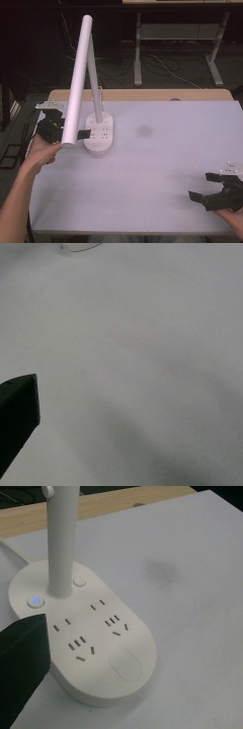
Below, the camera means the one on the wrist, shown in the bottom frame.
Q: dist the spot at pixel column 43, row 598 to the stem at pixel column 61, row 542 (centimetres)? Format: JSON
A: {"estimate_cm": 7.1}
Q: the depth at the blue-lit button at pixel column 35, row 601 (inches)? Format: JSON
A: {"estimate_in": 8.6}
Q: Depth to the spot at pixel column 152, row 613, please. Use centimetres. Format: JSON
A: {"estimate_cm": 28.8}
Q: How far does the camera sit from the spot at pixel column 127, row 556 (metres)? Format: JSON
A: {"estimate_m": 0.343}
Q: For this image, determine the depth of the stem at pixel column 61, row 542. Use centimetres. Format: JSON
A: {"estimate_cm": 17.6}
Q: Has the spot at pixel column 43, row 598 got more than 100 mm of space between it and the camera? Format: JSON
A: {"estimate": true}
